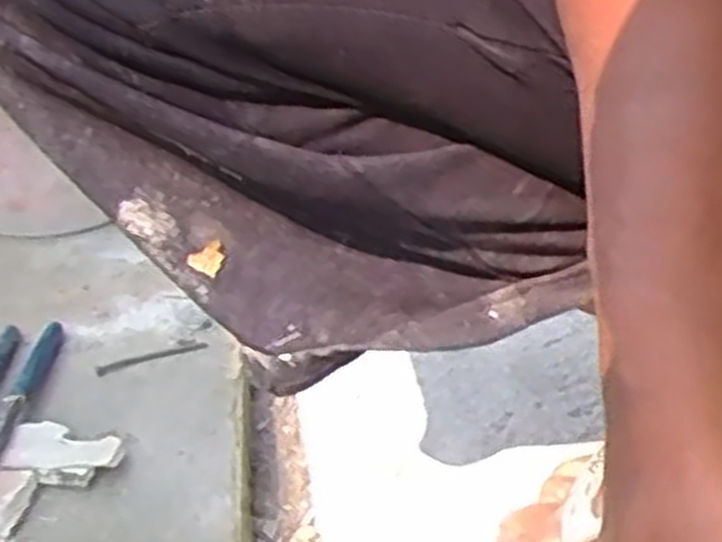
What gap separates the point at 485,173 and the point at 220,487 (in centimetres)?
28.8

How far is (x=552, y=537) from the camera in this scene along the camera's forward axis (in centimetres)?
44.8

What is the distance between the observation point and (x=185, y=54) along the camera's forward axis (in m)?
0.314

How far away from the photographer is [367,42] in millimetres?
306

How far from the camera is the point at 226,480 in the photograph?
0.559 metres

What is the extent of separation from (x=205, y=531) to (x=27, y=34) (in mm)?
294

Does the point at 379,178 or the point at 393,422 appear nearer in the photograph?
the point at 379,178

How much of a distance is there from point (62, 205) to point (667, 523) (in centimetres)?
68.6

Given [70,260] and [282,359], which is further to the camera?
[70,260]

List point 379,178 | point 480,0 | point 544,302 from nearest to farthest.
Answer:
point 480,0
point 379,178
point 544,302

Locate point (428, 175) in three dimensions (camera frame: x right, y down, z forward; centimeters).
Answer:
(2.3, -3.2, 33.9)

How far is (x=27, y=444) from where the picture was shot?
0.579 meters

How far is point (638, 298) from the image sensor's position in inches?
9.18

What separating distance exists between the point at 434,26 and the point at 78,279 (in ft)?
1.795

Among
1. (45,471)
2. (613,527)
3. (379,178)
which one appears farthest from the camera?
(45,471)

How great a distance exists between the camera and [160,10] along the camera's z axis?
0.306 metres

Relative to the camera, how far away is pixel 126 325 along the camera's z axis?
2.362ft

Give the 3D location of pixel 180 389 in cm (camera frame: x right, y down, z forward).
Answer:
(-11.4, 7.6, 64.1)

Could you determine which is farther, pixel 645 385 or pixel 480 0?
pixel 480 0

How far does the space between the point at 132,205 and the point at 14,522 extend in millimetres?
234

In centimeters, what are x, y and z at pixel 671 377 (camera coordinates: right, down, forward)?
(7.4, 2.5, 22.9)

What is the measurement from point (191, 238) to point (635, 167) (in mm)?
202

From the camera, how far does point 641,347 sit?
232mm
